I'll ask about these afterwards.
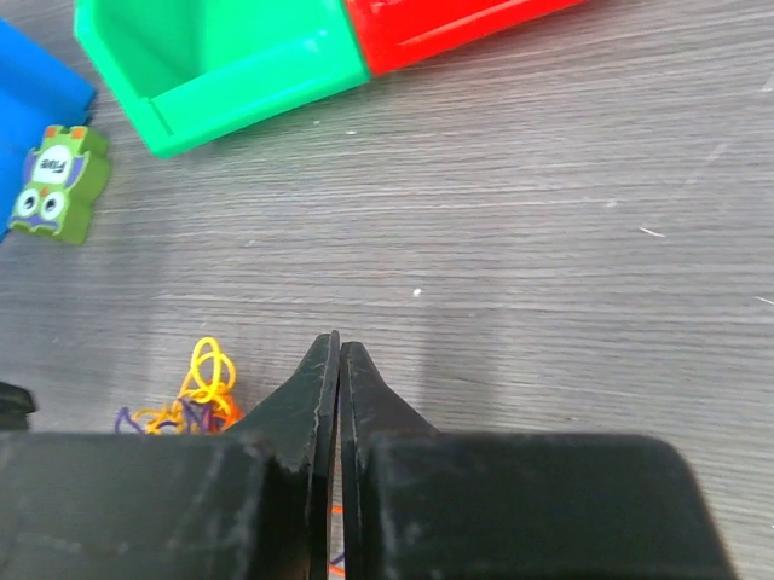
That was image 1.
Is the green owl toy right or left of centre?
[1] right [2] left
[2] left
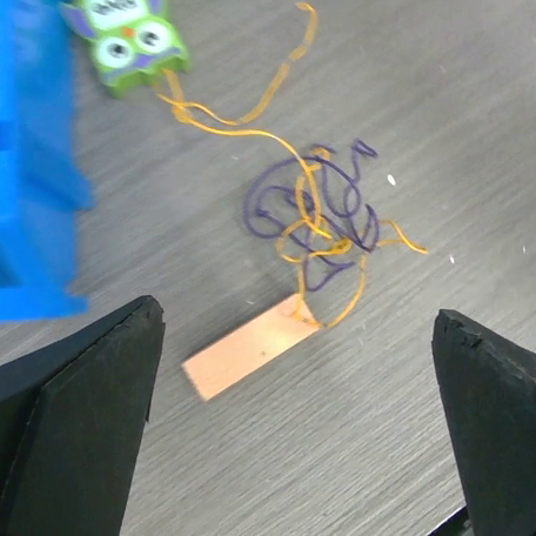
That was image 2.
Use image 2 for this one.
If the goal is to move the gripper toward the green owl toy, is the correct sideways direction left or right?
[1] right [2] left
[2] left
